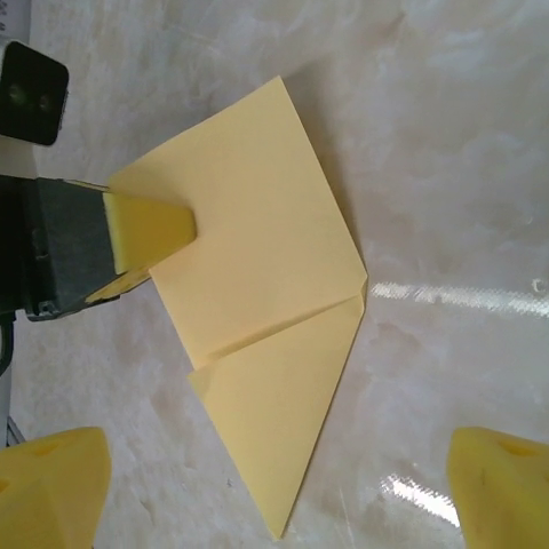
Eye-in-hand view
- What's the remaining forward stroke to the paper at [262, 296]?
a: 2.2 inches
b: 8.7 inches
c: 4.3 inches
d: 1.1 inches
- c
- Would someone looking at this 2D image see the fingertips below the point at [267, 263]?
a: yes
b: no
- a
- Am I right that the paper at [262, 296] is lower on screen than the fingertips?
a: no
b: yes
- a
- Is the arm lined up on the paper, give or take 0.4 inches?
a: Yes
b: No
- b
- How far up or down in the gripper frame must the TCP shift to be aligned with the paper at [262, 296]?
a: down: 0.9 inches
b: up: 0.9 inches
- a
